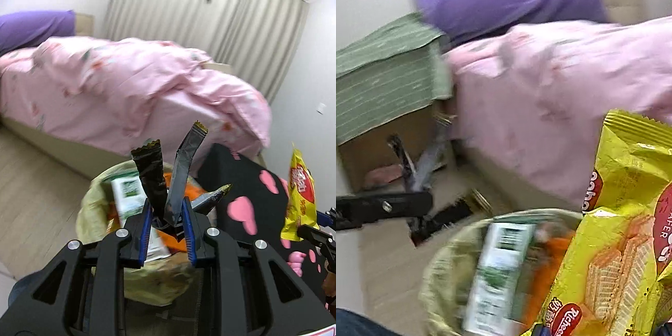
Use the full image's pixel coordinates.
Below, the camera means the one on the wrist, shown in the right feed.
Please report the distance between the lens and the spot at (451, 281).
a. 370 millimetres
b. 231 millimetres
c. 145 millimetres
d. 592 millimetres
a.
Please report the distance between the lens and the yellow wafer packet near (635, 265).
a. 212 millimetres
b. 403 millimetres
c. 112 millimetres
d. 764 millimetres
c.
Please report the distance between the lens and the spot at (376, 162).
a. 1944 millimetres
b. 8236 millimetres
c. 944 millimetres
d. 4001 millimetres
a.
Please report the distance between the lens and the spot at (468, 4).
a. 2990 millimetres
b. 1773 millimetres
b.
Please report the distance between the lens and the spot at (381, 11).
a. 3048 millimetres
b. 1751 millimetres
b.
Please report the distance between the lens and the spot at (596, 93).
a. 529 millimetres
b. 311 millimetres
a.
